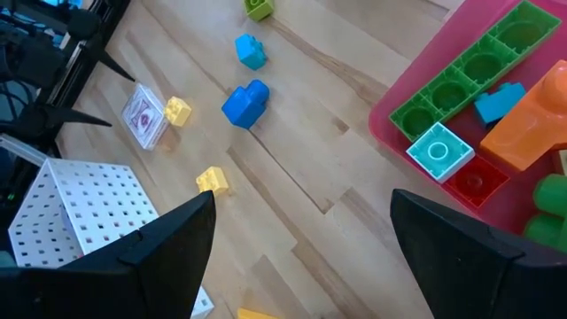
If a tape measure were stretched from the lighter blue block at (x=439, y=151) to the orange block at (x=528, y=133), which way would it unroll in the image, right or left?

right

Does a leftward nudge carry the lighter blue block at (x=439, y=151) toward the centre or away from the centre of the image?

toward the centre

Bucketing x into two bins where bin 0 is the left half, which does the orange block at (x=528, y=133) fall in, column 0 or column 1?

column 1

